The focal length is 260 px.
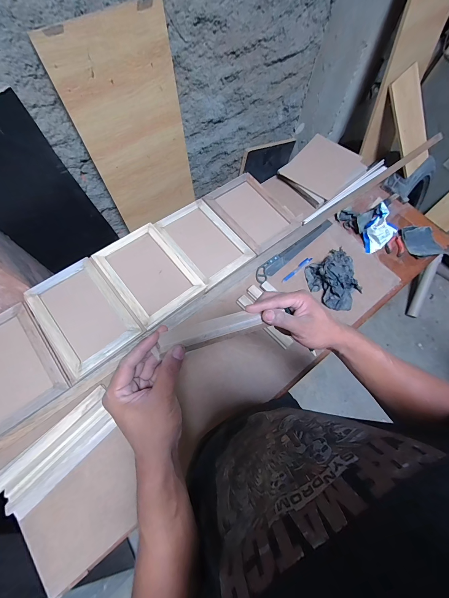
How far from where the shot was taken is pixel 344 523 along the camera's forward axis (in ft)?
0.673

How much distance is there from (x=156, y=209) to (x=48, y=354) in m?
0.665

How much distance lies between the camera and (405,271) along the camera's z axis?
2.881 feet

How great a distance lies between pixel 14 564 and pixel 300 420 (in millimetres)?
817

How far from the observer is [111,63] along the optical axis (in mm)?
654

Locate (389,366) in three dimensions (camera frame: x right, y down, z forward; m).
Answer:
(0.243, 0.099, 0.380)

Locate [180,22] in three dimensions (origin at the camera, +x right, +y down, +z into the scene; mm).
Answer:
(-119, -753, 703)

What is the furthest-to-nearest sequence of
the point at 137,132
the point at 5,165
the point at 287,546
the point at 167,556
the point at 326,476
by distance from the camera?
the point at 137,132
the point at 5,165
the point at 167,556
the point at 326,476
the point at 287,546

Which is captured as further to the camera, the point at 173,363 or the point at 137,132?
the point at 137,132

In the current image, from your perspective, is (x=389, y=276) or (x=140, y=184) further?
(x=140, y=184)

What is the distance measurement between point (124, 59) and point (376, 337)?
173.8cm

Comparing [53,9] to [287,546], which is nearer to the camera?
[287,546]

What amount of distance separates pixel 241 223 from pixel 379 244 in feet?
1.547

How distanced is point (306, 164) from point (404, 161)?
465 mm

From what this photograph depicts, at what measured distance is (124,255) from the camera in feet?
2.603

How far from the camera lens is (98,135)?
0.743 m

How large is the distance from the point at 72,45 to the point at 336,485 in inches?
36.88

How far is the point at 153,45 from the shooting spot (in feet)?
2.230

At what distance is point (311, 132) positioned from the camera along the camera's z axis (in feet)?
4.216

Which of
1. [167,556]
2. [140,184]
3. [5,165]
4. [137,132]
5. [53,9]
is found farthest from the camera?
[140,184]

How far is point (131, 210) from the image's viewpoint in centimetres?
99.9

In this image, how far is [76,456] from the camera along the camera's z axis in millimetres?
621

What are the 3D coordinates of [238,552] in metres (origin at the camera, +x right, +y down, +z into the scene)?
(0.013, 0.229, 0.233)
